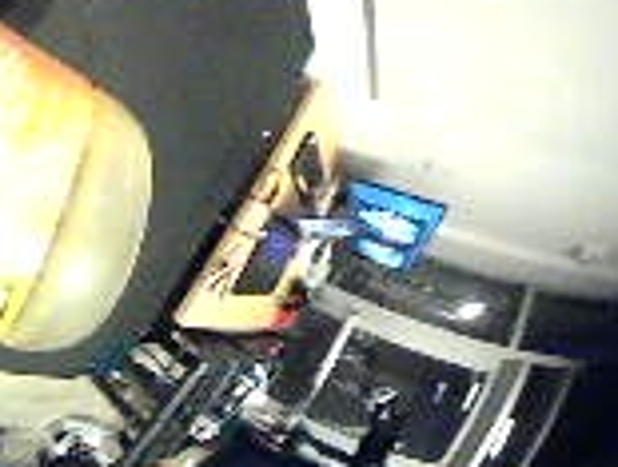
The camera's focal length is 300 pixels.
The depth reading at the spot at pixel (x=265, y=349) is 128.5 centimetres.
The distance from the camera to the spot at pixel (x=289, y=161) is 79.5 centimetres.
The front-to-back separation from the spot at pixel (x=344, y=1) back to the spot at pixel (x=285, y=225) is 39.1 centimetres.
